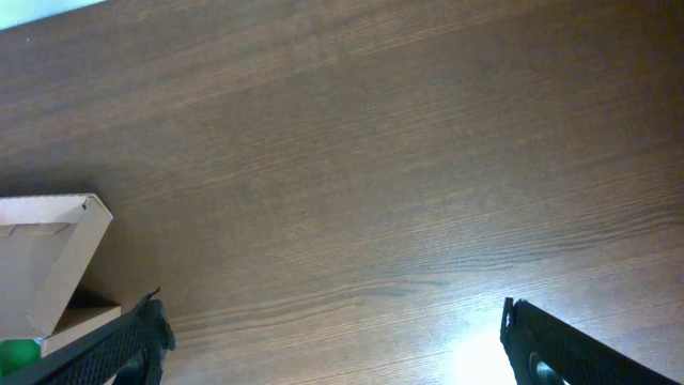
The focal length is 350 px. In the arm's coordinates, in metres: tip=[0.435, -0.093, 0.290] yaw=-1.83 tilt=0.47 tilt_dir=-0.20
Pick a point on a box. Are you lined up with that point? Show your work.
Box: at (53, 226)
Spot straight below the gripper: (348, 231)
Offset right in the image ≈ -0.337 m
Offset up in the image ≈ 0.005 m
Image right, in the arm's axes = (cos(yaw), sin(yaw)) = (cos(-1.83), sin(-1.83)) = (-0.256, -0.967)
Image up, in the arm's axes = (-sin(yaw), cos(yaw)) = (0.967, -0.256)
Move = offset right × image right + offset up × image up = -0.337 × (-0.256, -0.967) + 0.005 × (0.967, -0.256) = (0.091, 0.325) m
Target = tip + move = (0.435, -0.093) + (0.091, 0.325) = (0.526, 0.232) m
Distance to move = √(0.091² + 0.325²) = 0.337 m
Lined up (within 0.02 m)? 0.337 ≥ 0.02, so no
